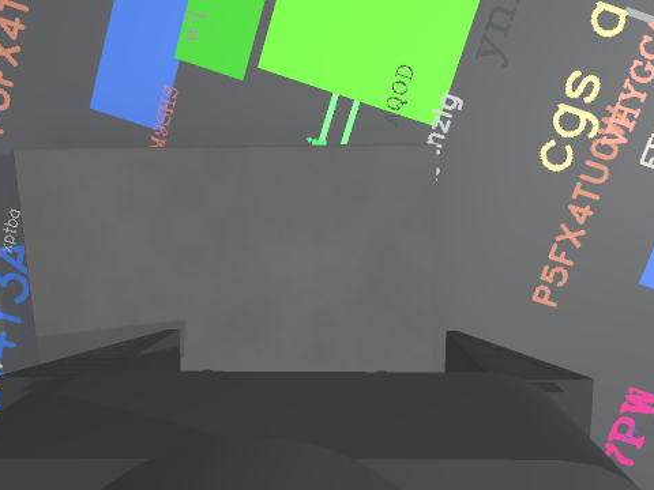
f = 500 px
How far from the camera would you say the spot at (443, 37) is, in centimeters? About 23.8 centimeters.
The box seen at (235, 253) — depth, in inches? About 9.3 inches.
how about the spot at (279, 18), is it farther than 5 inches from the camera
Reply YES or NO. YES.
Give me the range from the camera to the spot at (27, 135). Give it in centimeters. About 25.2 centimeters.
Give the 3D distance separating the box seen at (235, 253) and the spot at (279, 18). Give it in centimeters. About 11.4 centimeters.
